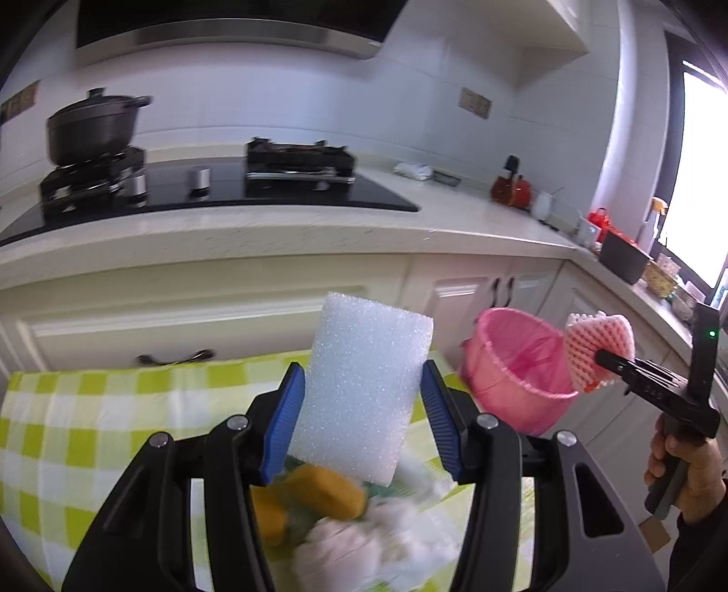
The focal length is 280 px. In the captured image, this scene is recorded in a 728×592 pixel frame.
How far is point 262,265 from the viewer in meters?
0.333

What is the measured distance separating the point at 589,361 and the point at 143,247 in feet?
1.688

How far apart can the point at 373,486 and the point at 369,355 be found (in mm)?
199

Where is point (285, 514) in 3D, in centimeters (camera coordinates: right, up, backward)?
(-7.0, -19.7, -19.5)

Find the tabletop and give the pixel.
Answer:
(91, 410)

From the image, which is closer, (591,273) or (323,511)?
(323,511)

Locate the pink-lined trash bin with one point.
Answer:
[514, 369]

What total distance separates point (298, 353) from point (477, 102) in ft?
3.752

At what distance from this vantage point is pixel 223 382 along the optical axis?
333 millimetres

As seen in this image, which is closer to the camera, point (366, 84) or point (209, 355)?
point (209, 355)

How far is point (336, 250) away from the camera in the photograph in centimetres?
33.5

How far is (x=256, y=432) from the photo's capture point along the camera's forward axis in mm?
71

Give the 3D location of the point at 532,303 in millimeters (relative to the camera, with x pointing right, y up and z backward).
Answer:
(519, -11, -748)

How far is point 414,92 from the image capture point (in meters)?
0.773

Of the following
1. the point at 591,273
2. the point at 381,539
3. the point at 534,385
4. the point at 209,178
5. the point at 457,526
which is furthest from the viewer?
the point at 591,273

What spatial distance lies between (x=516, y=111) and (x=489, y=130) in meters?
0.189

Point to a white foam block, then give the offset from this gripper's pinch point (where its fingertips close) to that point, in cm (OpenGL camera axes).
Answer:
[362,387], offset (0.0, -0.2, 1.7)

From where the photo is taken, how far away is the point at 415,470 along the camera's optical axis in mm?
242

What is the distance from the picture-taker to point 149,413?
257mm

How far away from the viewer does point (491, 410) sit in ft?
1.266
